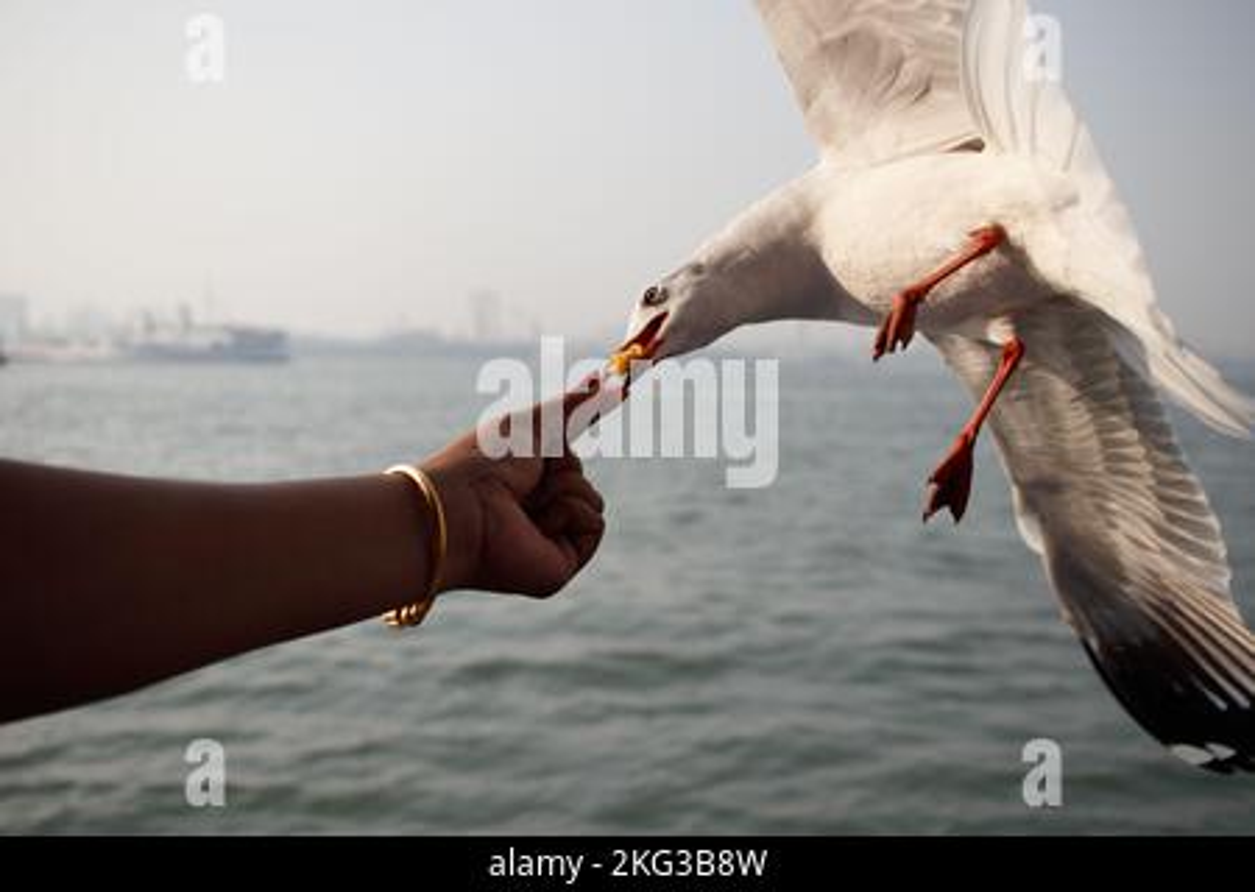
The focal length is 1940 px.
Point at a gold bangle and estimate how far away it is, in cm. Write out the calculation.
Pixel: (439, 550)
Edges: (419, 625), (425, 472)
Size in the image = √((425 - 419)² + (625 - 472)²) = 153 px
Physical size ≈ 6.5 cm
Distance from the camera = focal length · physical size / size in the image = 1940 · 6.5 / 153 = 82.4 cm
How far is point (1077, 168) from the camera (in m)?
0.86
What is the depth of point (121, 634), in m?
0.69
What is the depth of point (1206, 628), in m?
1.05
